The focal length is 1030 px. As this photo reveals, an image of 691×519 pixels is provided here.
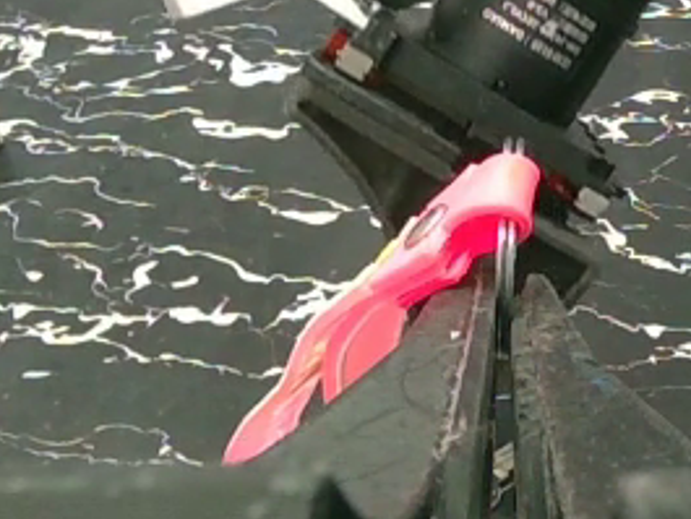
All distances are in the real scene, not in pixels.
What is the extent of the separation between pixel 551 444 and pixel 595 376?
0.063ft

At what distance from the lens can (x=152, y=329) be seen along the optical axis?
44.1 cm

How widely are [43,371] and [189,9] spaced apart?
18.3cm

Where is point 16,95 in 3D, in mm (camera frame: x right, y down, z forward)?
(-176, -90, 584)

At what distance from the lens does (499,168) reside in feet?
0.422

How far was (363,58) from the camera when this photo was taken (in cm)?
27.5

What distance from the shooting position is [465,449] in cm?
8.5

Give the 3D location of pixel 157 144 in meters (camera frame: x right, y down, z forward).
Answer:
(-0.093, -0.059, 0.537)

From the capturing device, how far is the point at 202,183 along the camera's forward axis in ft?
1.669

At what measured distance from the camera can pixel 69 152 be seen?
1.775 ft

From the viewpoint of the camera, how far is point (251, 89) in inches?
22.30

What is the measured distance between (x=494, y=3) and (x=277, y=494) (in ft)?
0.866

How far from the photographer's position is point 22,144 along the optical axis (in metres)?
0.549

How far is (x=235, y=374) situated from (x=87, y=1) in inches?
13.32

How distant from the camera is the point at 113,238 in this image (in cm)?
48.7

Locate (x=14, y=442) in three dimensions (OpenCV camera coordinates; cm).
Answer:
(-12.0, 6.6, 40.7)

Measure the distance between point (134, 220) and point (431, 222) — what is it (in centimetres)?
37.6
